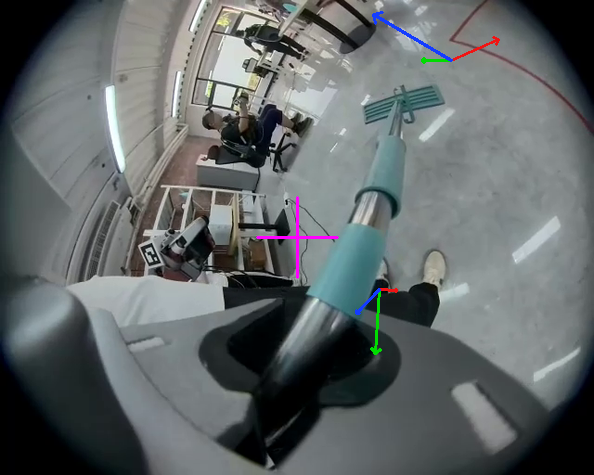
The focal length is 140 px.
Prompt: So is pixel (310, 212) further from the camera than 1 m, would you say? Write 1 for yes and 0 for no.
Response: 1

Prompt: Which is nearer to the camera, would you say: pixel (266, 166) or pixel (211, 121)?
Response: Pixel (211, 121).

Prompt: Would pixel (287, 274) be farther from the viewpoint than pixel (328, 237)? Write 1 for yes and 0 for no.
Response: 1

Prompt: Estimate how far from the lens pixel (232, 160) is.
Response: Approx. 1.50 m.

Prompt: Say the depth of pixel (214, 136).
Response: Approx. 4.10 m.

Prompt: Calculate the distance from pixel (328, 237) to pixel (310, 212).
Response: Approx. 0.35 m.

